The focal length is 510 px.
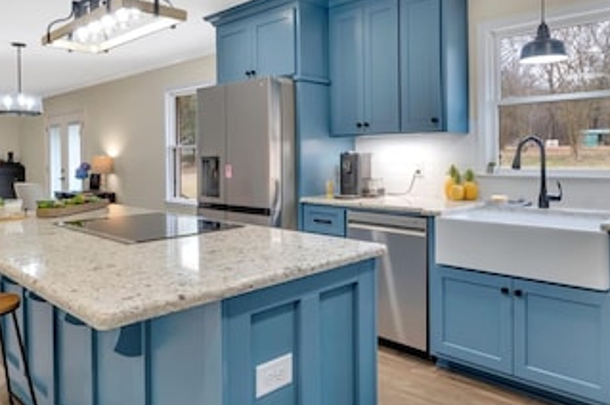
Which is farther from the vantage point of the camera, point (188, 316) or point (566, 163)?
point (566, 163)

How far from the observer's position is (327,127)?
12.7 ft

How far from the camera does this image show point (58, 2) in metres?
3.87

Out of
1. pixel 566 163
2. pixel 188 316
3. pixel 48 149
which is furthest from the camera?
pixel 48 149

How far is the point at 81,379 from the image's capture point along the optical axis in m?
2.08

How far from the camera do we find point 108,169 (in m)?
7.47

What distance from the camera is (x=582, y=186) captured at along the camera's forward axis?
2.86 metres

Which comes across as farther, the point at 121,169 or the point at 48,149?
the point at 48,149

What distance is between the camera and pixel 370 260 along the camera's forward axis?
5.85 ft

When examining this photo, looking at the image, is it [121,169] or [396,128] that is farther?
[121,169]

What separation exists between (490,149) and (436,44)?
0.77 m

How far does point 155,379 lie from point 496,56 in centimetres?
277

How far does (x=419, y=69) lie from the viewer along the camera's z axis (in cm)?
324

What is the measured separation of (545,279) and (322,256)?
53.2 inches

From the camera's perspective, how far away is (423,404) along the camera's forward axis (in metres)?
2.58

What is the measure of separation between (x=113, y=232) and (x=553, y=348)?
207 centimetres

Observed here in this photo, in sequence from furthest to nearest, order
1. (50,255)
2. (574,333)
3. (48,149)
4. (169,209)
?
(48,149), (169,209), (574,333), (50,255)

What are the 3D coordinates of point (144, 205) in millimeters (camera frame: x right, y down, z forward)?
(-2118, -3, 6875)

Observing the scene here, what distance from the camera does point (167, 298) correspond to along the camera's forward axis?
1.19 meters

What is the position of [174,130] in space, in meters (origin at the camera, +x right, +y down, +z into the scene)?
(-1.62, -0.94, 6.40)

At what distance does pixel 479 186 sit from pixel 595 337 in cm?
125

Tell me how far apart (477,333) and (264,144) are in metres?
1.86

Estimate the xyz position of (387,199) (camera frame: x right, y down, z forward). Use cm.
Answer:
(57, -4, 344)
